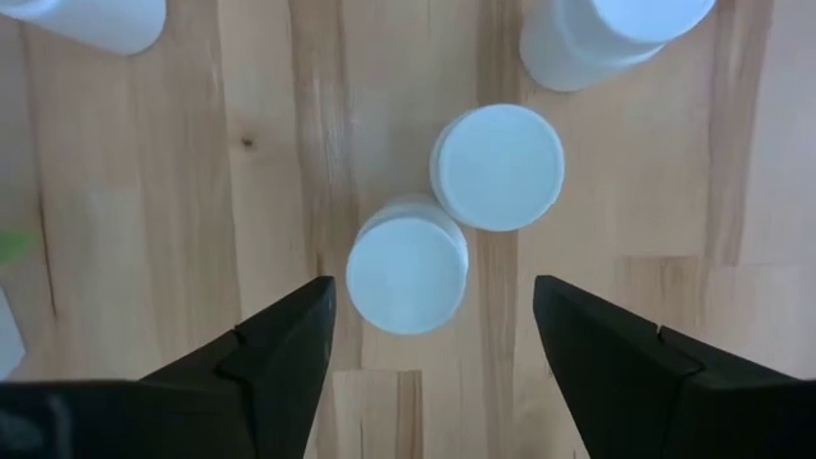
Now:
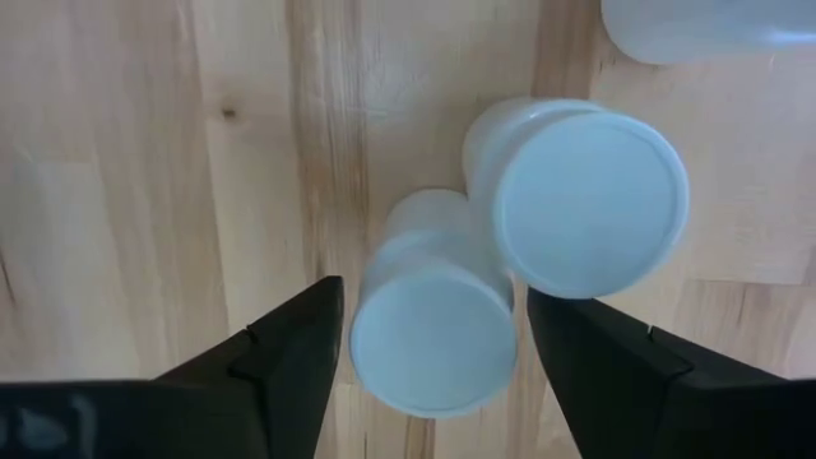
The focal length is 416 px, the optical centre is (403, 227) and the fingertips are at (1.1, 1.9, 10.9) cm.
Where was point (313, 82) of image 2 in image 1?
[312, 114]
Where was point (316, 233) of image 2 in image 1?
[316, 238]
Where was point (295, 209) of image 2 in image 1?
[298, 219]
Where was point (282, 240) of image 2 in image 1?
[288, 246]
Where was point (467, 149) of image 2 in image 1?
[430, 158]
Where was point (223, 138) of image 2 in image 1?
[243, 163]
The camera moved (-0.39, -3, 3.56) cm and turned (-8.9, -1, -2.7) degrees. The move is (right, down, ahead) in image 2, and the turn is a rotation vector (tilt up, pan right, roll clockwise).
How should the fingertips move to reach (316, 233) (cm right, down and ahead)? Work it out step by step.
Match in image 1: (316, 238)
Lens distortion: small
With the camera's turn undone = (316, 238) rotated by (8.9, 1, 2.7) degrees = (324, 169)
Disparity in y = 169 - 233 = -64 px
Pixels from centre = 169 - 227 = -58 px
Depth = (focal length * move down - pixels from centre * move ahead) / disparity = (416 * (-3) - (-58) * 3.56) / (-64) = (-1248 - (-206.48)) / (-64) = -1041.52 / (-64) = 16.3 cm
Right of the camera = (x - centre x) * depth / focal length = (316 - 403) * 16.3 / 416 = -3.4 cm
Down from the camera = (y - centre y) * depth / focal length = (233 - 227) * 16.3 / 416 = 0.2 cm
From the fingertips = (right, down, depth) - fingertips = (-3.4, 0.2, 16.3) - (1.1, 1.9, 10.9) = (-4.5, -1.7, 5.4) cm
Between the fingers? no
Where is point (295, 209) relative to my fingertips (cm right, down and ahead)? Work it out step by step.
Match in image 1: (298, 219)
Lens distortion: small
With the camera's turn undone = (298, 219) rotated by (8.9, 1, 2.7) degrees = (306, 149)
Disparity in y = 149 - 209 = -60 px
Pixels from centre = 149 - 227 = -78 px
Depth = (focal length * move down - pixels from centre * move ahead) / disparity = (416 * (-3) - (-78) * 3.56) / (-60) = (-1248 - (-277.68)) / (-60) = -970.32 / (-60) = 16.2 cm
Right of the camera = (x - centre x) * depth / focal length = (295 - 403) * 16.2 / 416 = -4.2 cm
Down from the camera = (y - centre y) * depth / focal length = (209 - 227) * 16.2 / 416 = -0.7 cm
From the fingertips = (right, down, depth) - fingertips = (-4.2, -0.7, 16.2) - (1.1, 1.9, 10.9) = (-5.3, -2.6, 5.3) cm
Between the fingers? no
